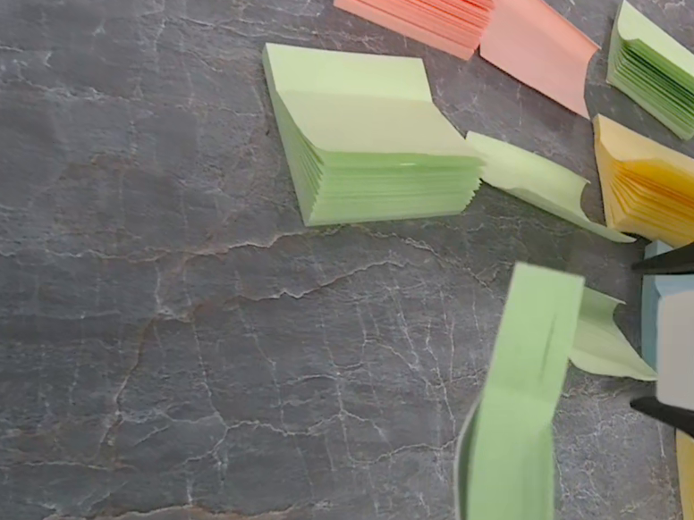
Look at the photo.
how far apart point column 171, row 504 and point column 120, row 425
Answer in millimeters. Just about 28mm.
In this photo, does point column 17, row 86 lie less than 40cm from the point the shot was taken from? Yep
